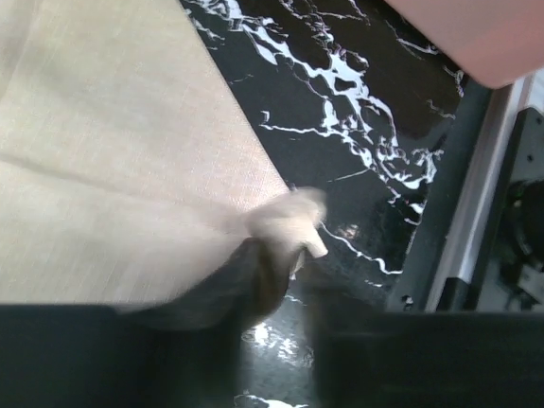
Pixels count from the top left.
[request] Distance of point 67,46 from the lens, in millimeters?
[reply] The camera is 175 millimeters from point 67,46.
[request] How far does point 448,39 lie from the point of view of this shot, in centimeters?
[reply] 26.6 centimeters, roughly.
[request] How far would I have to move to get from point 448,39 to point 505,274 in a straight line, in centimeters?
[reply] Around 17.4 centimeters, point to point.
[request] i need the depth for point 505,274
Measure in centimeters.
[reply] Somewhere near 24.7 centimeters.
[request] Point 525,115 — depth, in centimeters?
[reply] It's roughly 29.0 centimeters from the lens.
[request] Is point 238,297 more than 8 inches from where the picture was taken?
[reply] No
